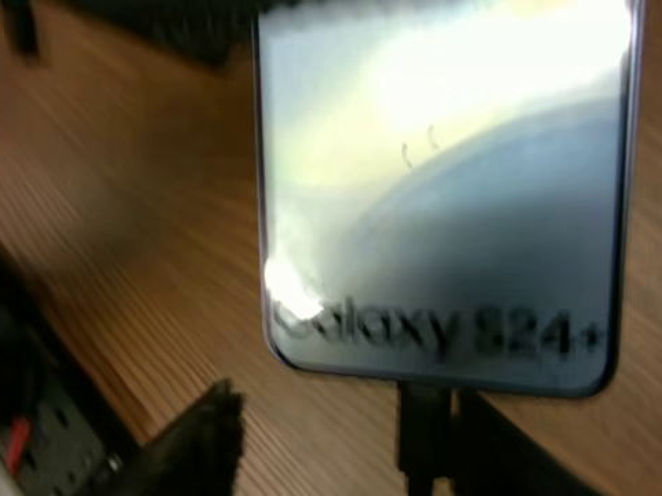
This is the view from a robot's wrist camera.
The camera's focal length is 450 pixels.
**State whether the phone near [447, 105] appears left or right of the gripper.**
Right

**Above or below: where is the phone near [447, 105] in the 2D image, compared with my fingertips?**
Above

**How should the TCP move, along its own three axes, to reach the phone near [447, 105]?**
1.8 cm right, then 6.0 cm up, then 2.0 cm forward

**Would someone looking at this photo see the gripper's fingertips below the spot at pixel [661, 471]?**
No

